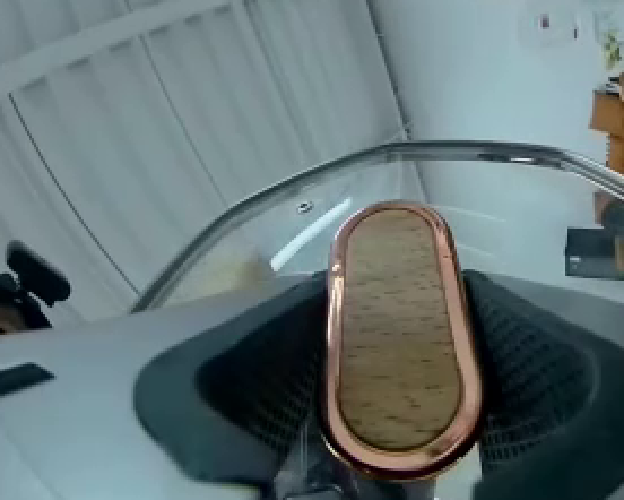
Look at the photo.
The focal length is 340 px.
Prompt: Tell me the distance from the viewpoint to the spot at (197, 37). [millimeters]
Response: 1816 millimeters

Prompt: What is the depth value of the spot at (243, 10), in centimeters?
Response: 190.5 centimeters

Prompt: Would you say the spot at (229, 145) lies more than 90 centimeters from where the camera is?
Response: Yes

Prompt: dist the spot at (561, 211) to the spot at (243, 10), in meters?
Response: 3.566 meters

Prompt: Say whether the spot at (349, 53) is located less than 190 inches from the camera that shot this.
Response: Yes

